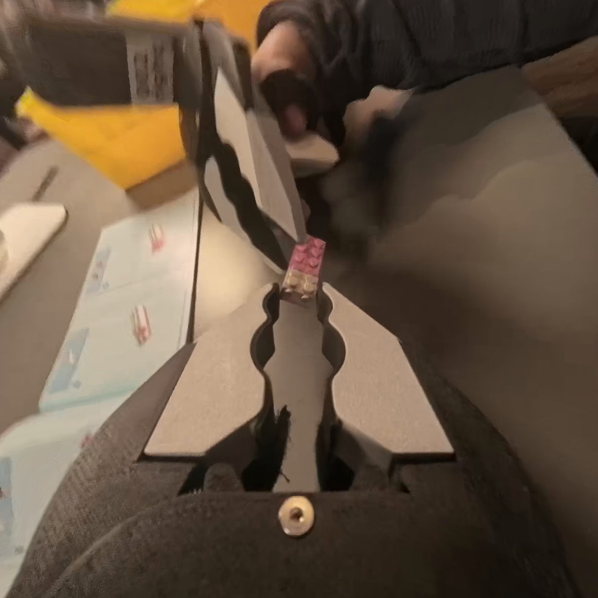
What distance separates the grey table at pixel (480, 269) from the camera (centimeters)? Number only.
16.4

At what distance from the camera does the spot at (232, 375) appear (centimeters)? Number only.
8.2

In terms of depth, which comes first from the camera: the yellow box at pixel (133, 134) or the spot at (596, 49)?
yellow box at pixel (133, 134)

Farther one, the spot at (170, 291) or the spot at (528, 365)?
spot at (170, 291)

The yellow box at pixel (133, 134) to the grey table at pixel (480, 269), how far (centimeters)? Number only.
33.7

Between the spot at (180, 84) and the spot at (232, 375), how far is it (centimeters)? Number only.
21.4

